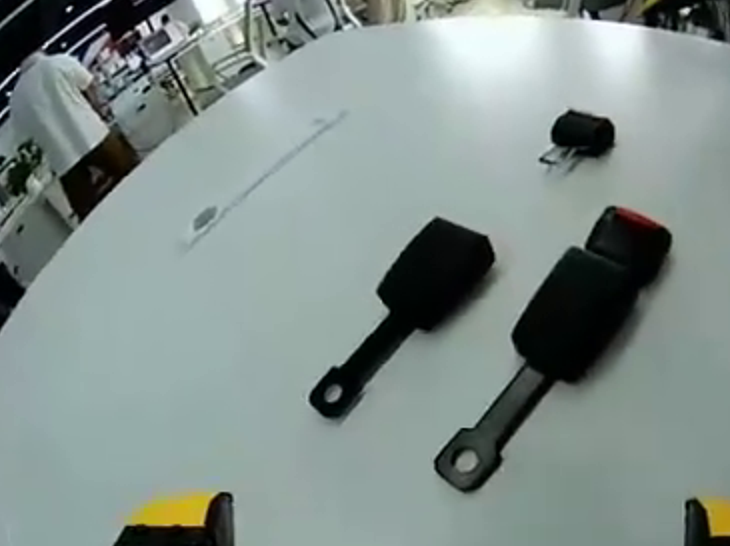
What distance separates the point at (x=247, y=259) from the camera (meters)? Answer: Somewhere near 0.39m.
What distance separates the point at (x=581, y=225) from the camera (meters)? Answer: Somewhere near 0.28m.
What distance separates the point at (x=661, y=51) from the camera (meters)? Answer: Somewhere near 0.43m.
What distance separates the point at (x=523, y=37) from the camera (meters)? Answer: Somewhere near 0.57m.
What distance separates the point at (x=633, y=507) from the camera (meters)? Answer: Somewhere near 0.15m.
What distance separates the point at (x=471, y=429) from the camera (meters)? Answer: Somewhere near 0.21m.
